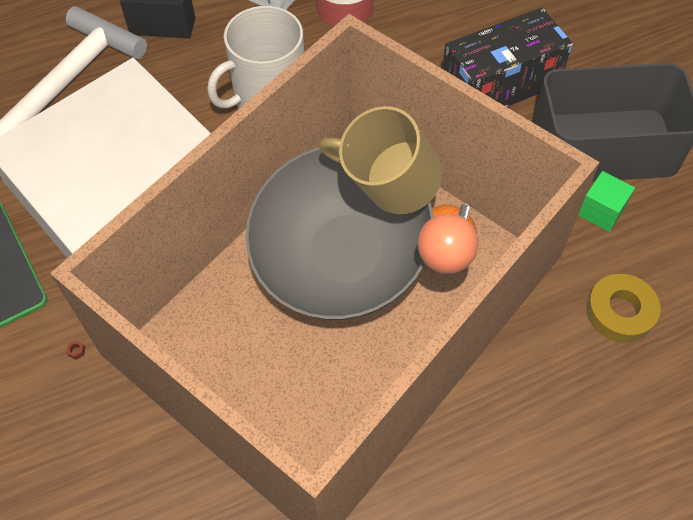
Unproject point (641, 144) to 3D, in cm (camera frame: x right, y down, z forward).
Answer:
(32.0, -12.5, 92.8)

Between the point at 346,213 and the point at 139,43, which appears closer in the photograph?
the point at 346,213

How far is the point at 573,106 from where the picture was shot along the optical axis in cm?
101.8

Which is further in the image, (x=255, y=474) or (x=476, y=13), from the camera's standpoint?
(x=476, y=13)

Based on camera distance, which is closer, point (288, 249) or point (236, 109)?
point (288, 249)

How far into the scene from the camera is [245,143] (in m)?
0.84

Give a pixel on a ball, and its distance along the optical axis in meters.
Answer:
(448,243), 0.778 meters

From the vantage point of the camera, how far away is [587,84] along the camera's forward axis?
98.6cm

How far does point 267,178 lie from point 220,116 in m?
0.16

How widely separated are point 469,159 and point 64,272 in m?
0.42

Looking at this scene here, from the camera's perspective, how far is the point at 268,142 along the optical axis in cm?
88.2

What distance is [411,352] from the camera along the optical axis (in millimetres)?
875

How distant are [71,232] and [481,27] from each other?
0.58m

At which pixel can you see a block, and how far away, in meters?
[605, 201], 0.922 meters

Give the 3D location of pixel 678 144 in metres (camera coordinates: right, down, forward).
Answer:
(0.362, -0.126, 0.933)

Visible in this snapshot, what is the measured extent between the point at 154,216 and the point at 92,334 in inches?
5.18

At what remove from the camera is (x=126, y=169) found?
91.2 cm

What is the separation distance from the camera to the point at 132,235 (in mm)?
778

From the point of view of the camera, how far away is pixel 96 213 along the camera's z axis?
884 millimetres
